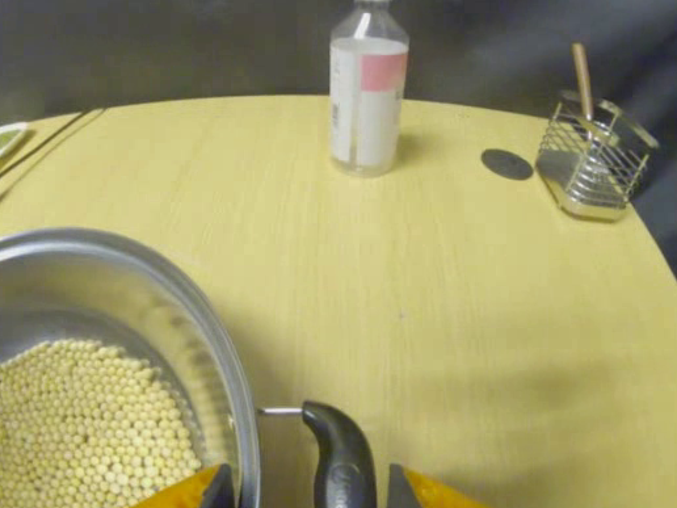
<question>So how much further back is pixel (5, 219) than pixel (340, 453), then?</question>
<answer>Close to 214 millimetres.</answer>
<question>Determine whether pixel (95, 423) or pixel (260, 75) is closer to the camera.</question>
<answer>Pixel (95, 423) is nearer.</answer>
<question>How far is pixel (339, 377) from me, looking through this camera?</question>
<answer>Close to 235 millimetres.</answer>
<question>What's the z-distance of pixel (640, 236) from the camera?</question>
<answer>Maybe 339 millimetres.</answer>
